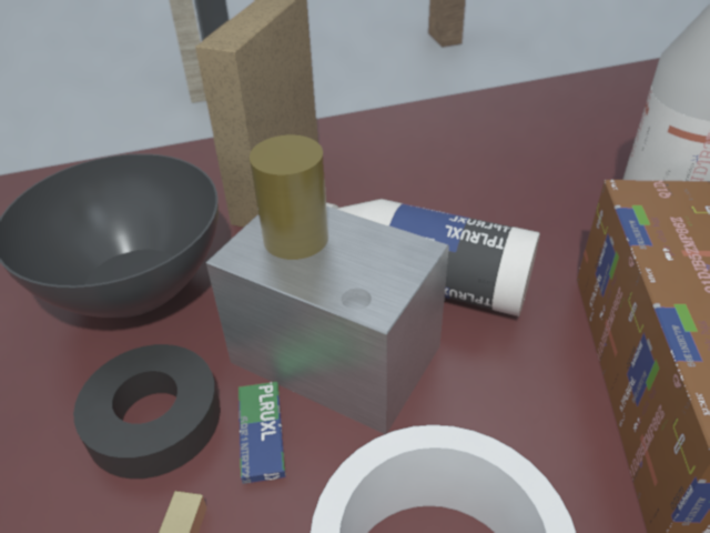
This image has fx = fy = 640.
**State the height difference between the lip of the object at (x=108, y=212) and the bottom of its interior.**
5.3 cm

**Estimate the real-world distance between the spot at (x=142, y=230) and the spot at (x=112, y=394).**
13.4 cm

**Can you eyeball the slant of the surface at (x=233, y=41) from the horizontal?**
1°

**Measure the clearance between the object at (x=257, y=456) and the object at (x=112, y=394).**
1.0 cm

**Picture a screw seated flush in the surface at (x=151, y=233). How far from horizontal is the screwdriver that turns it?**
42°

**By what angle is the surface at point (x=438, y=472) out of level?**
90°

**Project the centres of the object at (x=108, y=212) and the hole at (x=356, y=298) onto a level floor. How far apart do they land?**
16.5 cm

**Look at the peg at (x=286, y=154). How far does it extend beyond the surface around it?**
4.9 cm

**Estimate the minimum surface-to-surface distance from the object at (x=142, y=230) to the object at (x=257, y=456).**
6.5 cm

